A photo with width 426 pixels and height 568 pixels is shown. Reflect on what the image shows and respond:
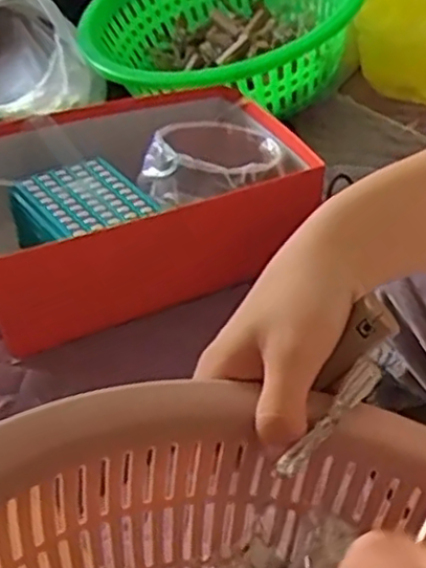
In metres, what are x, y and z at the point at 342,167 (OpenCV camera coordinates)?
(0.148, -0.131, 0.833)

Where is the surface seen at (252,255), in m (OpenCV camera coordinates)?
(0.036, -0.025, 0.659)

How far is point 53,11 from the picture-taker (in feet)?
3.14

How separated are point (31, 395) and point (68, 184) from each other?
0.634ft

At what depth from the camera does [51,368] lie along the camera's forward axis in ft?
1.93

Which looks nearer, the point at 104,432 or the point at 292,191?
the point at 104,432

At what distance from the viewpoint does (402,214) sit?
0.33m

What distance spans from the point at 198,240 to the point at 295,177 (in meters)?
0.10

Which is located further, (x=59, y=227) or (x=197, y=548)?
(x=59, y=227)

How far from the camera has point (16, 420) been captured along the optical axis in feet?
0.88

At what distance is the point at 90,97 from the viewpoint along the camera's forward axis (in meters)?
0.91

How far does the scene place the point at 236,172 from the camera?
0.62m

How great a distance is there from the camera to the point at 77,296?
0.58m

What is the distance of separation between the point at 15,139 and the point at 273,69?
0.28 metres

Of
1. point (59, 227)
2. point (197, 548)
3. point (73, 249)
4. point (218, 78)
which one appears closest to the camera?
point (197, 548)

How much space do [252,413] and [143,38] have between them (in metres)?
0.79

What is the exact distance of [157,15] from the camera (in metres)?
1.01

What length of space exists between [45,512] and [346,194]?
18.9 cm

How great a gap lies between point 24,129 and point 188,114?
158 millimetres

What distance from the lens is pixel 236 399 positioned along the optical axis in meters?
0.31

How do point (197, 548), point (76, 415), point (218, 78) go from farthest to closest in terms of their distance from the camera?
1. point (218, 78)
2. point (197, 548)
3. point (76, 415)

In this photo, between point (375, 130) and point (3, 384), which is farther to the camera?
point (375, 130)

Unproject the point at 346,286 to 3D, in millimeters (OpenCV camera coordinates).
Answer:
(59, 1, 318)
